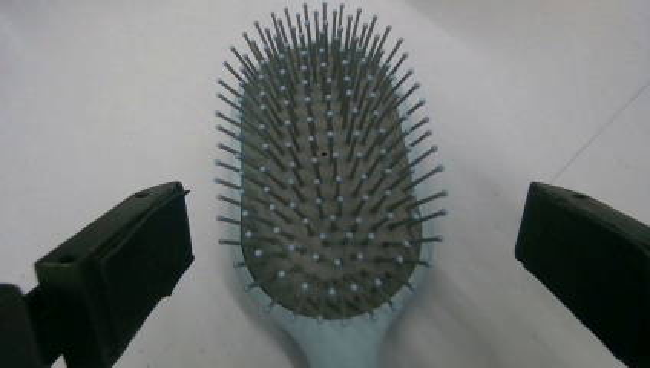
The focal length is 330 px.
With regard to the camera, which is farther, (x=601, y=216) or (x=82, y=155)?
(x=82, y=155)

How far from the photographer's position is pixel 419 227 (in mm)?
100

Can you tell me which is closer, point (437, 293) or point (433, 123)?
point (437, 293)

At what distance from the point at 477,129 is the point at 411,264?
75mm

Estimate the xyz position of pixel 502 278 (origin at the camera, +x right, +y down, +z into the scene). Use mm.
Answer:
(67, 35, 121)

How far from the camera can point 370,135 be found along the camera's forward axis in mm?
103

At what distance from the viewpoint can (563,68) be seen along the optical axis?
0.497 ft

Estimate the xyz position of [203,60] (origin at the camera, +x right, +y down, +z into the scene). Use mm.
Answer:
(-58, -61, 163)

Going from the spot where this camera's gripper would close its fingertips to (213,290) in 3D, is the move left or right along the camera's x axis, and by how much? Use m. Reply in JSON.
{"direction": "left", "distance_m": 0.049}

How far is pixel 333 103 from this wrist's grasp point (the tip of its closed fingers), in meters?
0.031

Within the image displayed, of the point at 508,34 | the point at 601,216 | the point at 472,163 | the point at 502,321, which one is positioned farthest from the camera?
the point at 508,34

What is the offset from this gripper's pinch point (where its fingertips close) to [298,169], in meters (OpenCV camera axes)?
(-0.016, -0.008, -0.011)

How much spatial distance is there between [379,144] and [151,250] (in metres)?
0.066

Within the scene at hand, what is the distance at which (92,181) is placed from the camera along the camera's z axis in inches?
5.61

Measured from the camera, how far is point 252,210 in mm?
95

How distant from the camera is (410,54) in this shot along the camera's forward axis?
158 mm

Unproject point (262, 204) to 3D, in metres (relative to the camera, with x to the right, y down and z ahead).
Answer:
(-0.017, 0.006, 0.097)

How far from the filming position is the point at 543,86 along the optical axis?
0.487 ft

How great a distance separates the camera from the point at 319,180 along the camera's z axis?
0.316 feet

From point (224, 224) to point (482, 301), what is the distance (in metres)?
0.102

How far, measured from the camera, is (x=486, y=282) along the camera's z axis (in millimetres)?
121

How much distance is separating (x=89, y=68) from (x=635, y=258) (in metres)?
0.215

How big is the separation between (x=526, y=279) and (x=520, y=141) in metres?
0.057

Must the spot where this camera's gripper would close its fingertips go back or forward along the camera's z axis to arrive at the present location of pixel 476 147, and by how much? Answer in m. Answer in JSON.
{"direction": "forward", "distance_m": 0.029}

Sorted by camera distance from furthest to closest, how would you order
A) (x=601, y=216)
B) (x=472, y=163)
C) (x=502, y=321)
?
1. (x=472, y=163)
2. (x=502, y=321)
3. (x=601, y=216)

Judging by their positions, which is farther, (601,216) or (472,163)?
(472,163)

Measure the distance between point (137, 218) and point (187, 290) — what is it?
67mm
